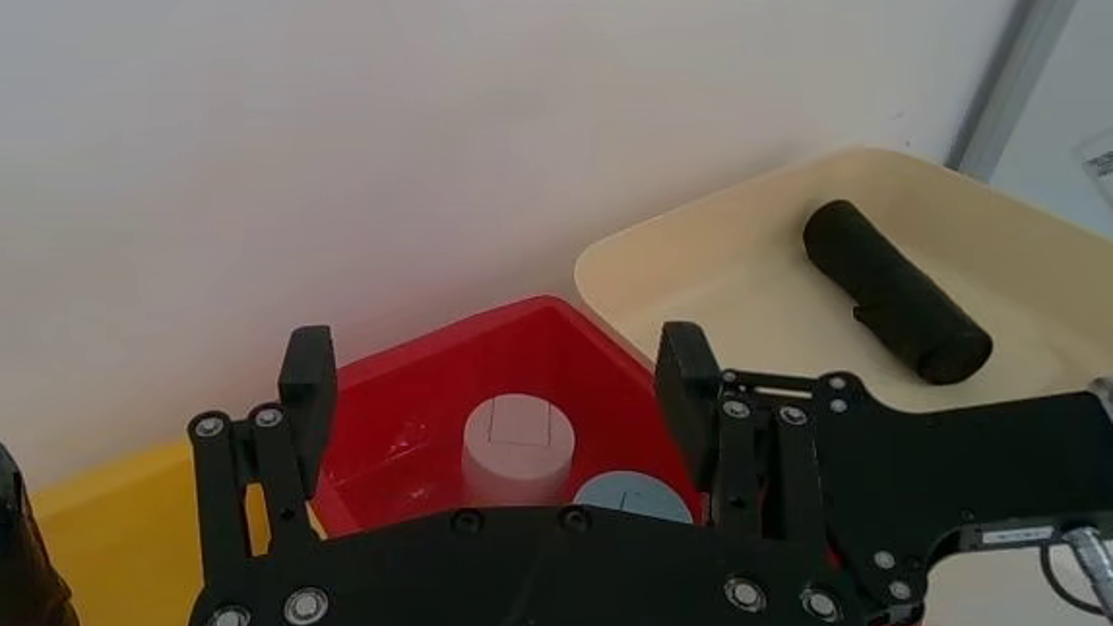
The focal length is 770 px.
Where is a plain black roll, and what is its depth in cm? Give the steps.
Pixel: (892, 291)
Opposite edges: (864, 324), (920, 268)
Size in the image = √((920 - 864)² + (324 - 268)²) = 79 px
Physical size ≈ 5.5 cm
Distance from the camera = focal length · physical size / size in the image = 770 · 5.5 / 79 = 53.6 cm
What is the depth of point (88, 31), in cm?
30.0
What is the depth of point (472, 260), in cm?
48.9
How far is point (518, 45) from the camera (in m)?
0.42
